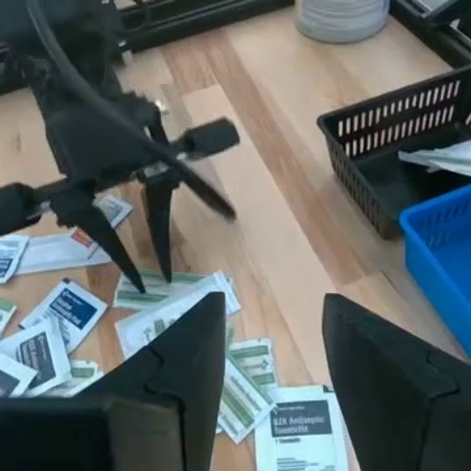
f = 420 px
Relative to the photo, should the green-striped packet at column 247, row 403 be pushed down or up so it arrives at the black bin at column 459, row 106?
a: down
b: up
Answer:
b
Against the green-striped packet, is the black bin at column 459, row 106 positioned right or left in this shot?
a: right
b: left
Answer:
a
